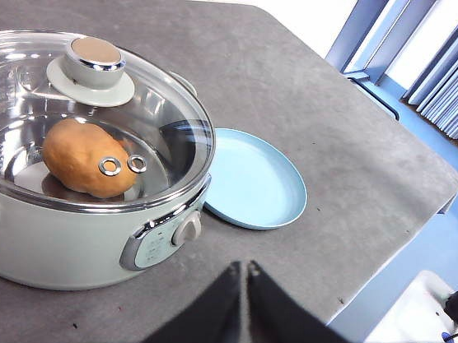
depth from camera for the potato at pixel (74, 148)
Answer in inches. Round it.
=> 14
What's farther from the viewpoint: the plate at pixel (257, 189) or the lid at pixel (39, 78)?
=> plate
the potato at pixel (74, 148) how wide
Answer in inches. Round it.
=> 4
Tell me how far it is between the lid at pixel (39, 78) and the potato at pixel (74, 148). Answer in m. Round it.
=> 0.10
